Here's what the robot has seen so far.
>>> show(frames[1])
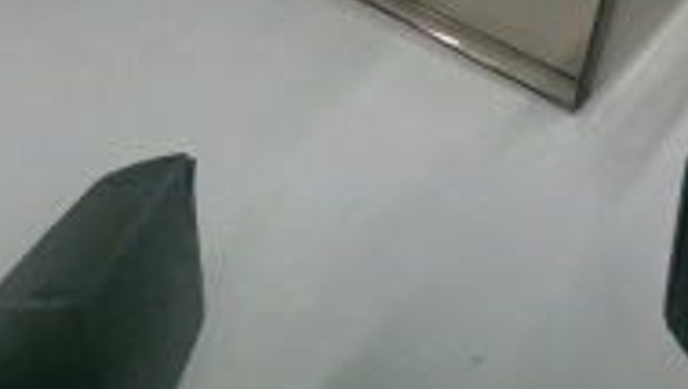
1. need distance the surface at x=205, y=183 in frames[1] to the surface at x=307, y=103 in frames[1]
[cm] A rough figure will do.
about 3 cm
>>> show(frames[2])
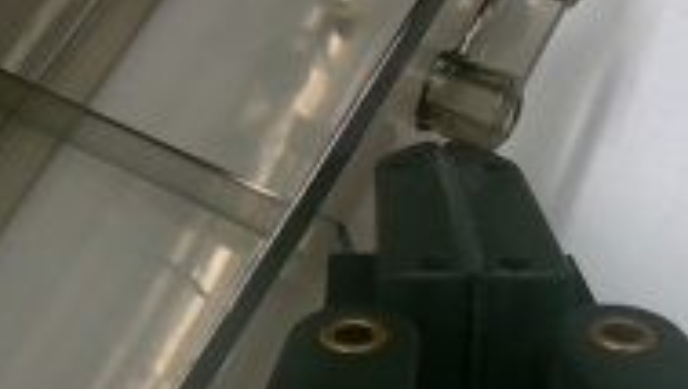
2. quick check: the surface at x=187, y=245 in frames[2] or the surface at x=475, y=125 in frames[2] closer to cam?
the surface at x=475, y=125 in frames[2]
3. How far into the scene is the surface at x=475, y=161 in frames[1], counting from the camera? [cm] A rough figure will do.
about 15 cm
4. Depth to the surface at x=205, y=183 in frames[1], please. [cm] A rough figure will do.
about 15 cm
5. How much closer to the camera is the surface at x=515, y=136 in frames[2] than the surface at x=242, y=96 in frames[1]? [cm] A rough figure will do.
5 cm
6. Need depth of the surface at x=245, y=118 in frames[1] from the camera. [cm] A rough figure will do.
about 16 cm
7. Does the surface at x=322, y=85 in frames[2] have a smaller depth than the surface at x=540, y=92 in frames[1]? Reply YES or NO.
YES
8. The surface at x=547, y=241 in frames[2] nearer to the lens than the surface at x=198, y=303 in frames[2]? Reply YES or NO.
YES
